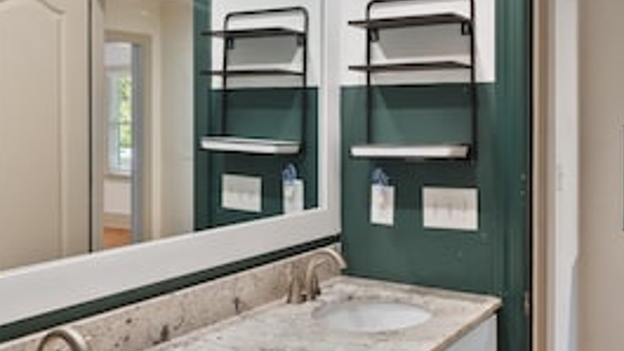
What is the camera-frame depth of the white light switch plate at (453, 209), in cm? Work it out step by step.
Edges: (422, 209), (478, 209)
Physical size across the line of sight ≈ 17.8 cm
Apparent size = 478 - 422 = 56 px
Focal length ≈ 720 px
Distance = focal length · physical size / apparent size = 720 · 17.8 / 56 = 228.9 cm
